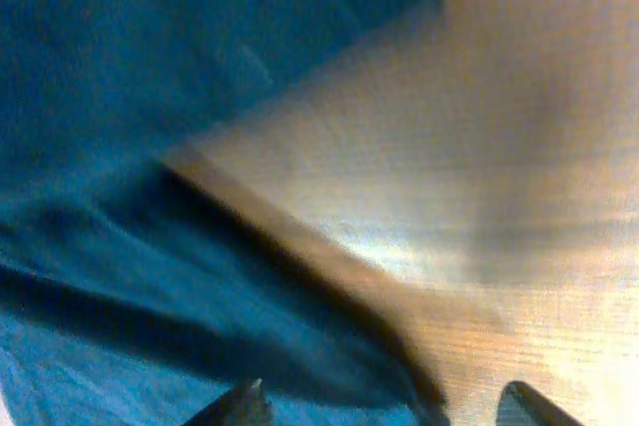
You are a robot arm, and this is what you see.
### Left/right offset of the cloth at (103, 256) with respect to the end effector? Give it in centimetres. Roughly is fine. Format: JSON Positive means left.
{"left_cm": 12}

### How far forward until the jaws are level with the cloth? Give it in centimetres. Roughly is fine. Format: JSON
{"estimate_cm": 9}

